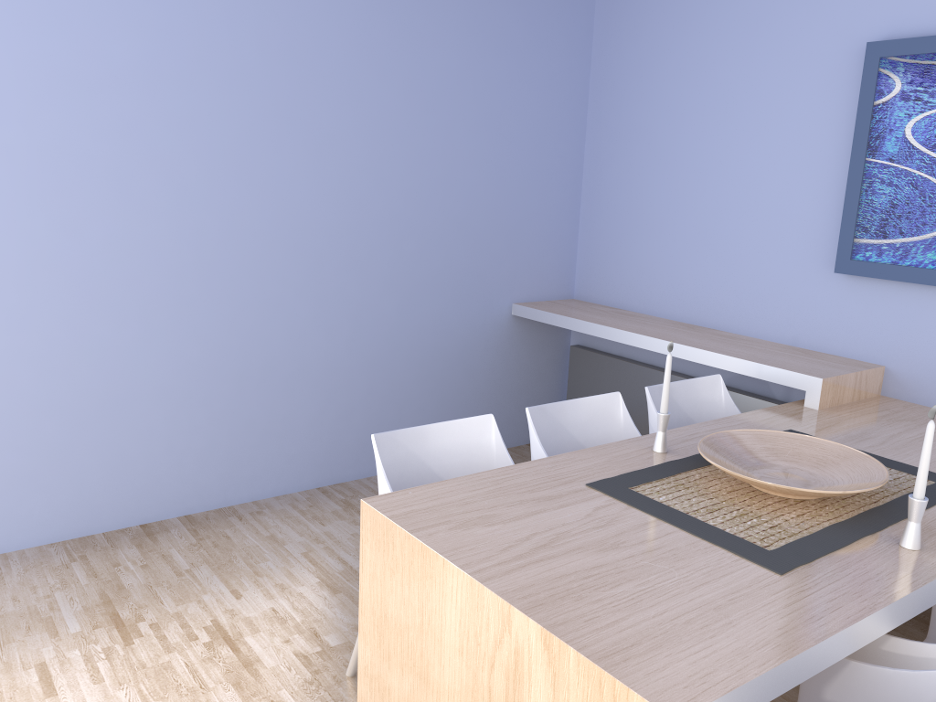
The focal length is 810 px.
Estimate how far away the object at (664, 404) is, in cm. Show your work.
Opposite edges: (669, 342), (659, 453)
Real size: about 33.8 cm
Size in the image = sqrt((669 - 659)^2 + (453 - 342)^2) = 111 px
Depth = focal length * real size / size in the image = 810 * 33.8 / 111 = 246.6 cm
